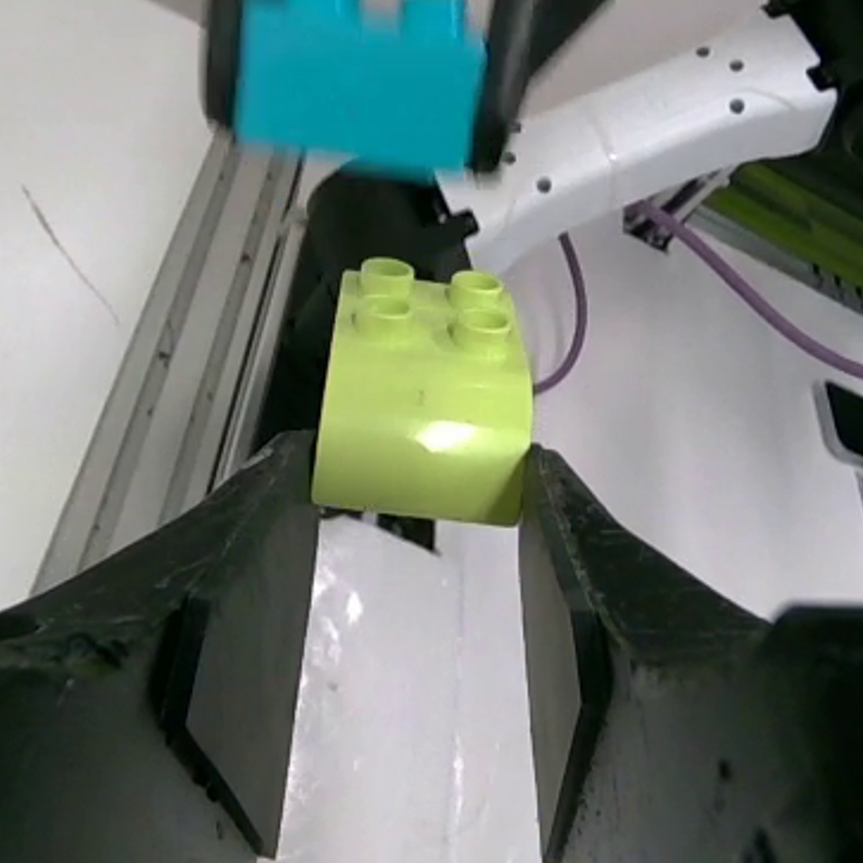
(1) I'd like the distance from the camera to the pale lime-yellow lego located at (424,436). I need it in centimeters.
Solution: 13.7 cm
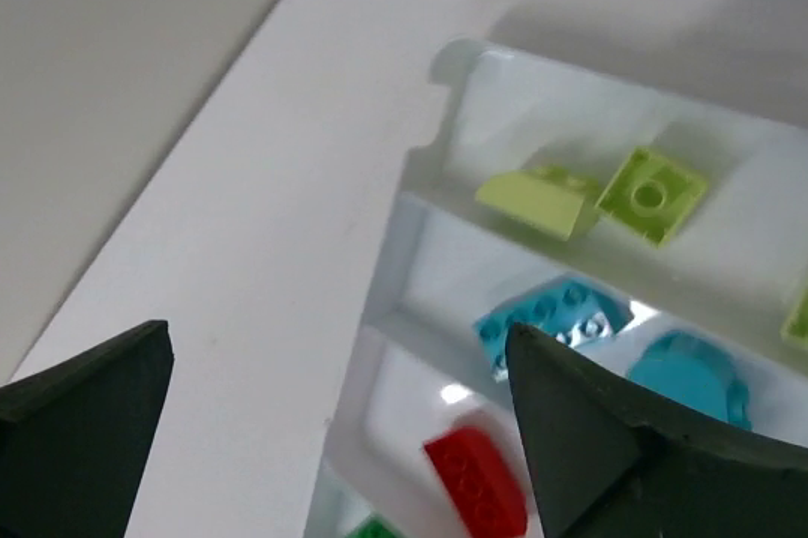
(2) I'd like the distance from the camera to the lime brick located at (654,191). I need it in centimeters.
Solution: 22.6 cm
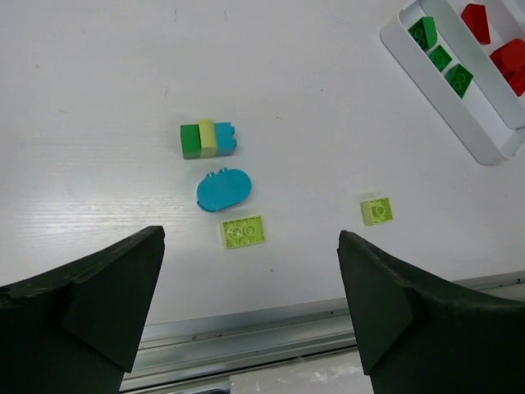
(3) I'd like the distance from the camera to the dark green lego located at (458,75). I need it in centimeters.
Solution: 47.3 cm
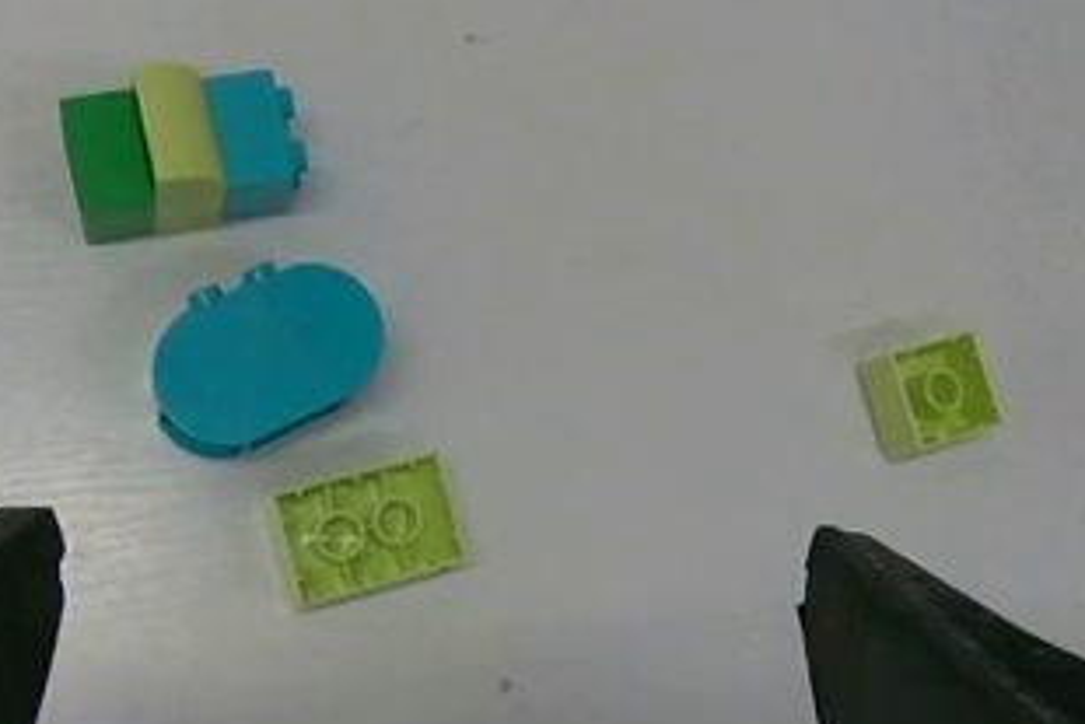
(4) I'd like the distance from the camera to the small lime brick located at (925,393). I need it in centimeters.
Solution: 41.7 cm
